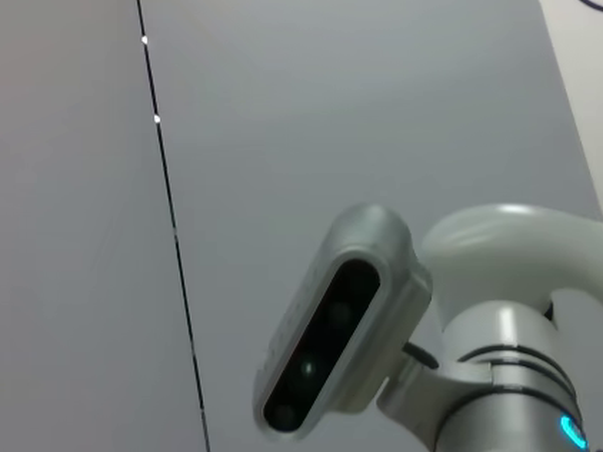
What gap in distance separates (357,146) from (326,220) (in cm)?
7.9

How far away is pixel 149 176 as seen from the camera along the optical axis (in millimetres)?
889

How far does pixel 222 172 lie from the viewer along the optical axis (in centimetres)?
89.5

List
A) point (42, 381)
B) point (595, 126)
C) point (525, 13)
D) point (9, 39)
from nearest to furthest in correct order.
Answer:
1. point (42, 381)
2. point (9, 39)
3. point (525, 13)
4. point (595, 126)

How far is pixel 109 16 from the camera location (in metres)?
0.903

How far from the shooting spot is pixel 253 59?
909mm

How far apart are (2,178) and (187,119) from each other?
0.298 metres

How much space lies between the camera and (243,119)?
2.951 feet

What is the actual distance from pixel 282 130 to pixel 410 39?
0.153m

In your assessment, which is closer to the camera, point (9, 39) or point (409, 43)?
point (9, 39)

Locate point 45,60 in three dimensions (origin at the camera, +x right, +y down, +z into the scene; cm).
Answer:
(-22.5, -14.5, 76.1)

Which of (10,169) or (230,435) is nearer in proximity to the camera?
(10,169)

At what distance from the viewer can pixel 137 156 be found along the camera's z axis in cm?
87.7

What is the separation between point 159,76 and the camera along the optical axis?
943 millimetres

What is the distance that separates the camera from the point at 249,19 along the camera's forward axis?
921mm

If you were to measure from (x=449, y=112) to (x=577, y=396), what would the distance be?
10.99 inches

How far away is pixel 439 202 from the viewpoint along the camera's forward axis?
81.2cm

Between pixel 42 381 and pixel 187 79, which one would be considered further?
pixel 187 79

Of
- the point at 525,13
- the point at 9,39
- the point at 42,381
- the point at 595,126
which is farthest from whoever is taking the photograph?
the point at 595,126

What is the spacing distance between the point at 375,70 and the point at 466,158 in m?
0.129

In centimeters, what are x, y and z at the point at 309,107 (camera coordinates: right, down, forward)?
(0.8, -11.8, 87.6)

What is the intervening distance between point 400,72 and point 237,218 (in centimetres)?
21.5

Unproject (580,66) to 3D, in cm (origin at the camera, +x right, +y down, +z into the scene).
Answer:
(71.2, -40.8, 229.0)
